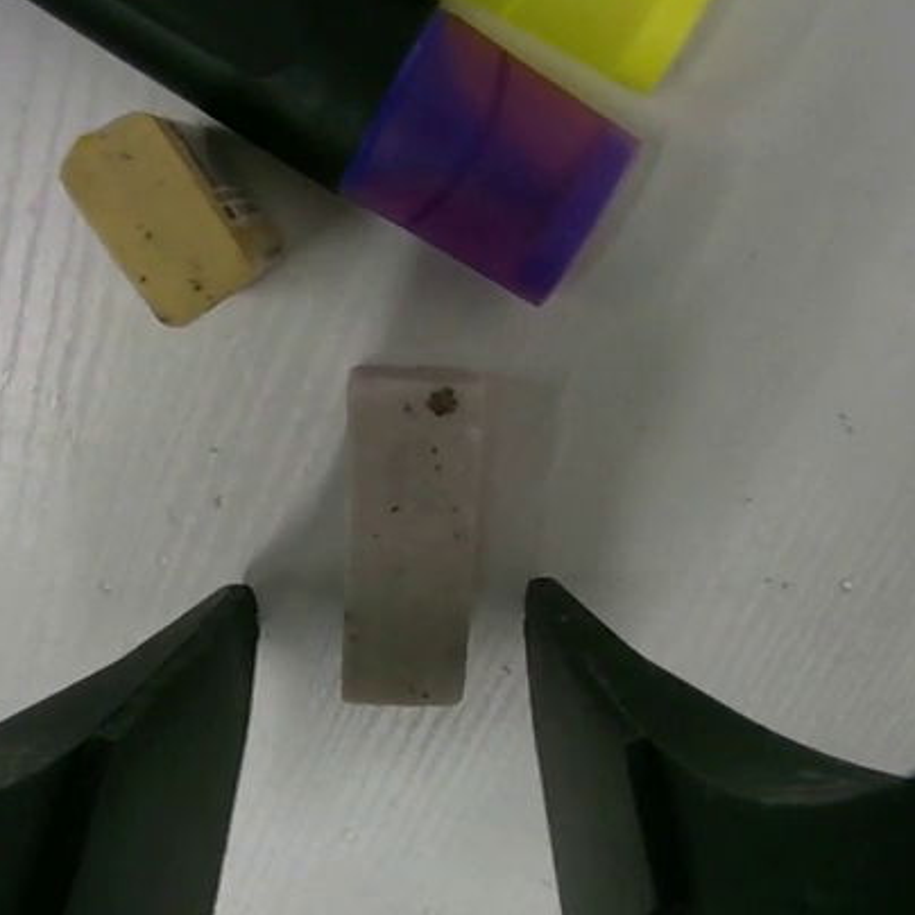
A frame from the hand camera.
In the camera's image, would moving the purple cap seen at <479, 157> straight to the left head it toward the yellow cap seen at <621, 3>? -> no
If the robot exchanged the positions of the yellow cap seen at <621, 3> and the purple cap seen at <479, 157>, would the purple cap seen at <479, 157> appear on the right or left of the yellow cap seen at <621, 3>? -> right
